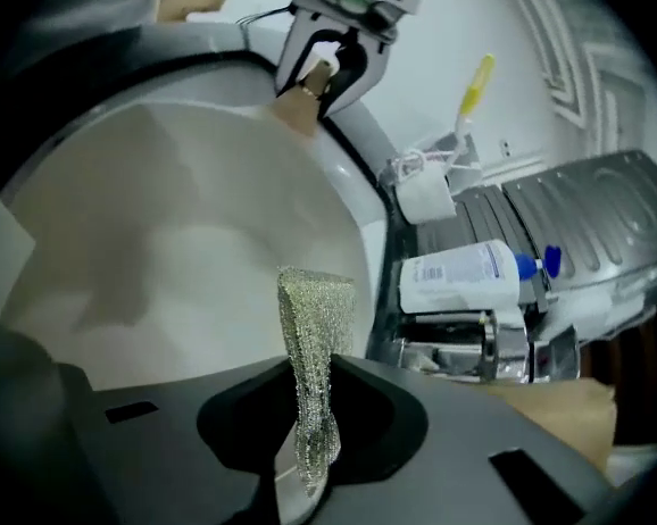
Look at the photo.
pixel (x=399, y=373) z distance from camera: 71 millimeters
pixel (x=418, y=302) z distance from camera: 200 millimeters
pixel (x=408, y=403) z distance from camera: 45 millimeters
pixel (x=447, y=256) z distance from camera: 202 millimeters
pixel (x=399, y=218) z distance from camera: 276 millimeters
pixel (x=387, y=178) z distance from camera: 270 millimeters
